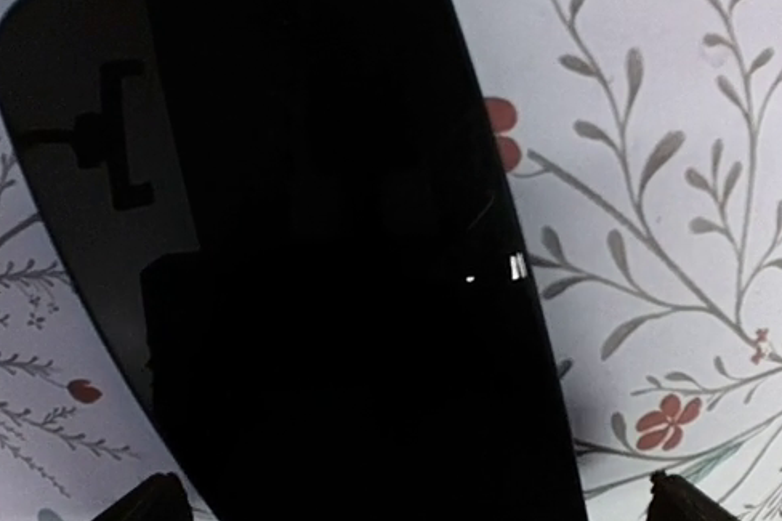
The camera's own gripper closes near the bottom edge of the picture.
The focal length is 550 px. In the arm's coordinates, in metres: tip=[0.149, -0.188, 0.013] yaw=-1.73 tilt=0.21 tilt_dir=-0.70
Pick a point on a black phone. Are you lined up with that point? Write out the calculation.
Black phone: at (351, 395)
Spot straight below the gripper: (412, 498)
Error right in the image ≈ -0.010 m
Error up in the image ≈ 0.026 m
Image right, in the arm's axes = (cos(yaw), sin(yaw)) = (cos(-1.73), sin(-1.73)) = (-0.159, -0.987)
Image up, in the arm's axes = (-sin(yaw), cos(yaw)) = (0.987, -0.159)
Move = error right × image right + error up × image up = -0.010 × (-0.159, -0.987) + 0.026 × (0.987, -0.159) = (0.027, 0.006) m
Target = tip + move = (0.149, -0.188) + (0.027, 0.006) = (0.176, -0.182) m
Distance to move = √(0.027² + 0.006²) = 0.028 m
Lined up (within 0.02 m)? 0.028 ≥ 0.02, so no
